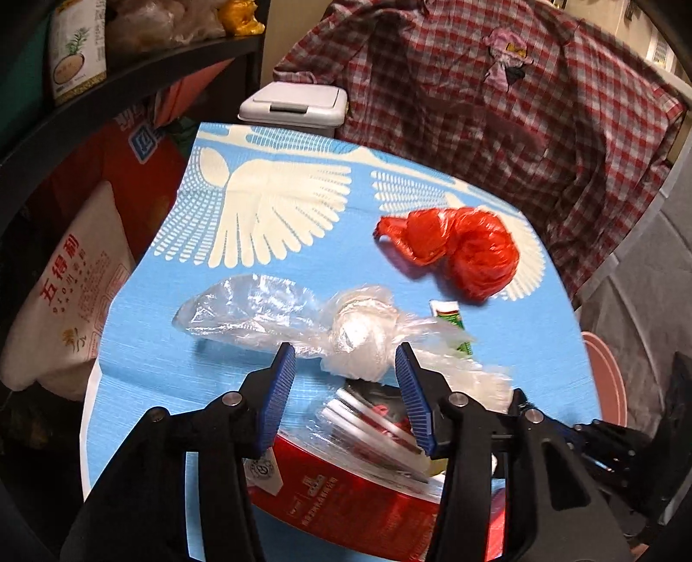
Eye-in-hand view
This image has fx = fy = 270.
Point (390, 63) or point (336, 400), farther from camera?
point (390, 63)
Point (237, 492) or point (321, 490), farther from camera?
point (321, 490)
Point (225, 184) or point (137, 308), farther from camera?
point (225, 184)
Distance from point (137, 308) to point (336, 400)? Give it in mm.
152 millimetres
